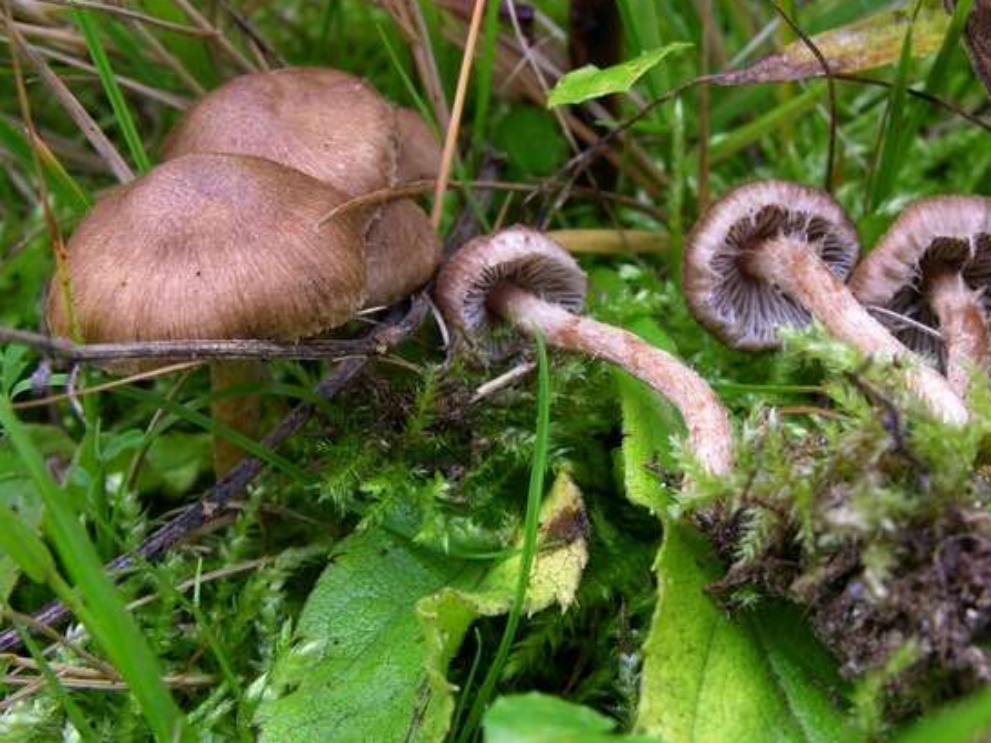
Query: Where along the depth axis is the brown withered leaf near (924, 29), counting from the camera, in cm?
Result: Maybe 18.2 centimetres.
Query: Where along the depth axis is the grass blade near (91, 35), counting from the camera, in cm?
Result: Maybe 17.2 centimetres.
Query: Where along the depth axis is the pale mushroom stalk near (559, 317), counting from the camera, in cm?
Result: Maybe 17.8 centimetres.
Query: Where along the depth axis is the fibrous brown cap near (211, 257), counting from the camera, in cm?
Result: Maybe 15.2 centimetres.
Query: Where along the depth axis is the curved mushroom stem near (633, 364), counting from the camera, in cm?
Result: Maybe 16.8 centimetres.
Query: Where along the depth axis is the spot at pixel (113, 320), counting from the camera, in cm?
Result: Maybe 15.1 centimetres.
